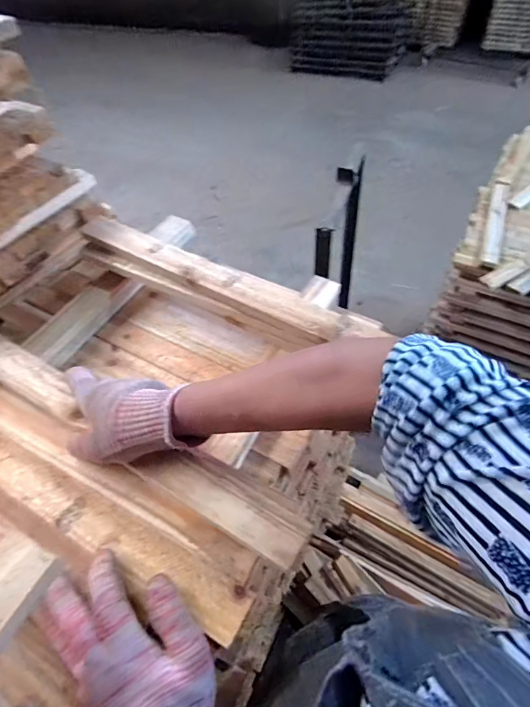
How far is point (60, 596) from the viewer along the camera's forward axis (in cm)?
31.7

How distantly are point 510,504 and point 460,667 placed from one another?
0.078m

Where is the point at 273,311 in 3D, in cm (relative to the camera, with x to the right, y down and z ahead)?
(1.1, -5.1, 47.9)

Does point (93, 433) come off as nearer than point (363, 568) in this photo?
Yes

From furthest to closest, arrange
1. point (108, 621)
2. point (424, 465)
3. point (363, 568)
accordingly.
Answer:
point (363, 568)
point (108, 621)
point (424, 465)

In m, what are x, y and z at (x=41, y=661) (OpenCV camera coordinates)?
(-0.191, 0.264, 0.337)

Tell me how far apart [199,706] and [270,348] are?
0.354m

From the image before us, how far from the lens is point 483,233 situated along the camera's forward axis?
1.450 meters

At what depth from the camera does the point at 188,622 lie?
306 millimetres

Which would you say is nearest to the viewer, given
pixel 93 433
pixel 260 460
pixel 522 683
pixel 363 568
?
pixel 522 683

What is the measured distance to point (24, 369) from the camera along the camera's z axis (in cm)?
45.8

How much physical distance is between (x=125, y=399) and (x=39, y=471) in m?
0.139

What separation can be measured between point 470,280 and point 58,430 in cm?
140.5

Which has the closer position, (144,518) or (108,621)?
(108,621)

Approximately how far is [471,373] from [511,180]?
1849mm

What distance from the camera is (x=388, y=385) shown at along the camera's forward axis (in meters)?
0.270

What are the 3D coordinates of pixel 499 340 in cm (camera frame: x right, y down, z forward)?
(92.9, -5.1, 155.2)

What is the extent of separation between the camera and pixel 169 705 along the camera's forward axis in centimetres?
27.9

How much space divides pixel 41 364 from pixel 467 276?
1.394 metres

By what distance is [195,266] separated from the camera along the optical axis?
0.535 metres

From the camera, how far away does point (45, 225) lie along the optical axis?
66.7 cm

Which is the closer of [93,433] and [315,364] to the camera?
[315,364]

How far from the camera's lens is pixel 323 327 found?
45.6cm
